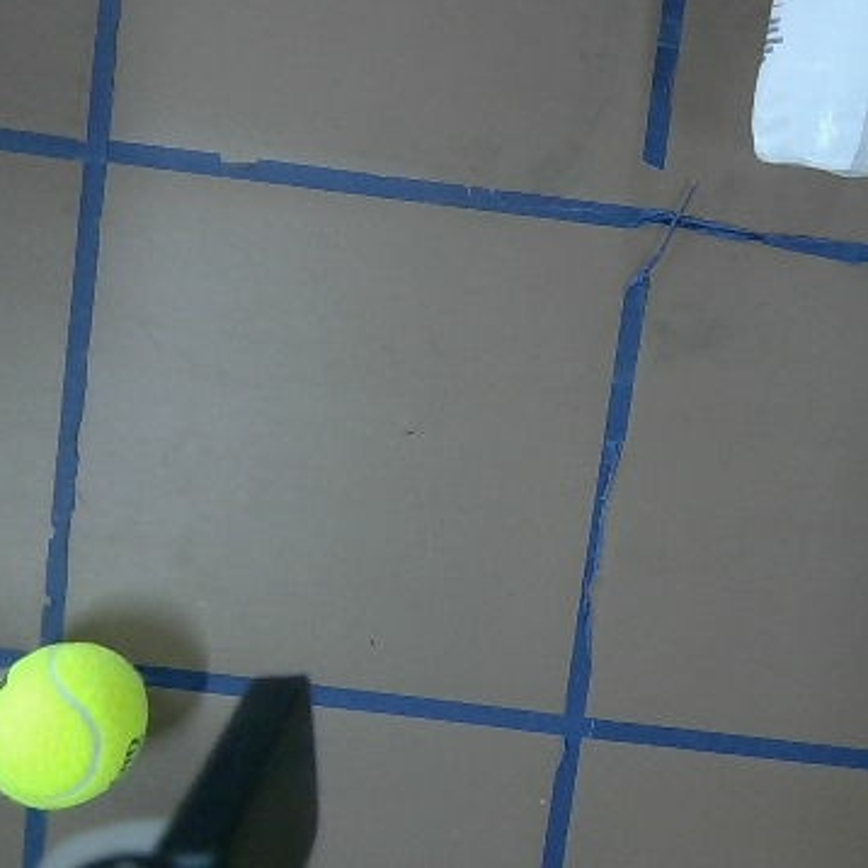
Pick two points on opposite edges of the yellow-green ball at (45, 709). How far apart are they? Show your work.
Real span ~ 6.4 cm
Opposite edges: (7, 671), (115, 779)
Span in the image = sqrt((115 - 7)**2 + (779 - 671)**2) = 153 px
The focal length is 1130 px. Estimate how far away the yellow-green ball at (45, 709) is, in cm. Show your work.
Depth = focal length * real span / span in the image = 1130 * 6.4 / 153 = 47.3 cm
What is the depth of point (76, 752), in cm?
46.2
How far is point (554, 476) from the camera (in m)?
0.513
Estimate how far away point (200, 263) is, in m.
0.500
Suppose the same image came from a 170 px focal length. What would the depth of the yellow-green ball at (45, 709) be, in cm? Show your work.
Depth = focal length * real span / span in the image = 170 * 6.4 / 153 = 7.1 cm
